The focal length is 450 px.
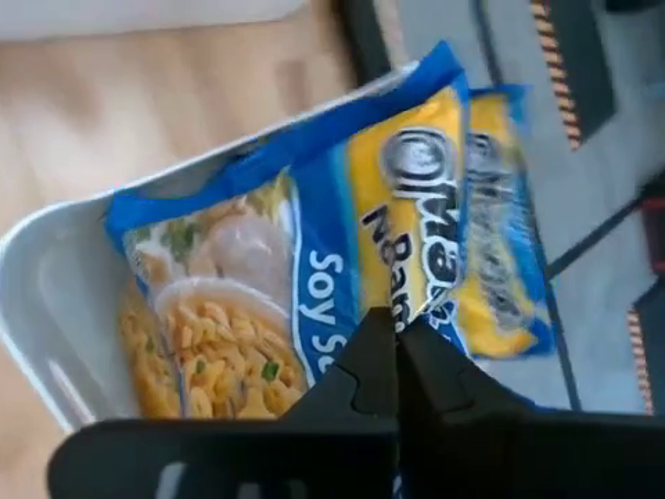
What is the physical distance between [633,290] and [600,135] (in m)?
0.737

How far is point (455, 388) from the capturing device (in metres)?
0.067

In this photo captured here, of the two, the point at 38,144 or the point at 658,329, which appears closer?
the point at 38,144

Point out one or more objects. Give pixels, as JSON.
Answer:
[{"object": "blue packet", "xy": [308, 264]}]

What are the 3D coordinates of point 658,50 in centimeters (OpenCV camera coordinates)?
(156.6, -95.4, 213.3)

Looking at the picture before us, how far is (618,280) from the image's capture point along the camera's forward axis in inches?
78.01

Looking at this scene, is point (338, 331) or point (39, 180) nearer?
point (338, 331)

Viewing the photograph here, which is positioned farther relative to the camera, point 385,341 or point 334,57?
point 334,57

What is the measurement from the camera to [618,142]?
1983 mm

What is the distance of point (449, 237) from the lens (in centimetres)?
10.0

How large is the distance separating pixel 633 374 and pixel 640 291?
0.389 m

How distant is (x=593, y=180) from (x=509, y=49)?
690 millimetres

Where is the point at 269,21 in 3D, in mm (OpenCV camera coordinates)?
(-34, -122, 243)

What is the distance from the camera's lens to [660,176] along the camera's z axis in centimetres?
210.8

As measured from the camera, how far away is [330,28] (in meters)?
0.266

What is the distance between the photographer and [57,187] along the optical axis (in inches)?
7.37

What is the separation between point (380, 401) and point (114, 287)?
0.167 metres

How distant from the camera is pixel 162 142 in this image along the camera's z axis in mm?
212
